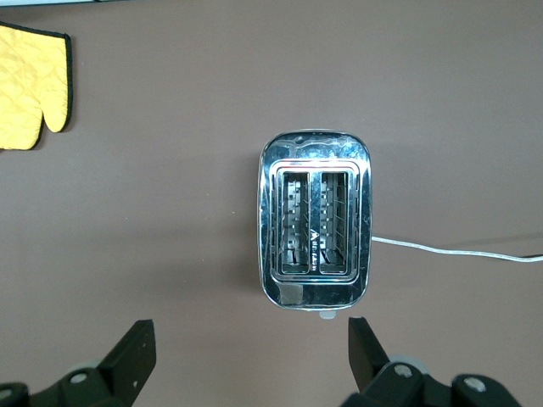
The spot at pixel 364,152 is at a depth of 43.5 cm.
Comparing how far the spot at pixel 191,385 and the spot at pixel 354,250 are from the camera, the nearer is the spot at pixel 354,250.
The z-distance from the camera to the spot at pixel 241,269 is 63.3 cm.
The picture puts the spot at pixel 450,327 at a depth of 62.8 cm.
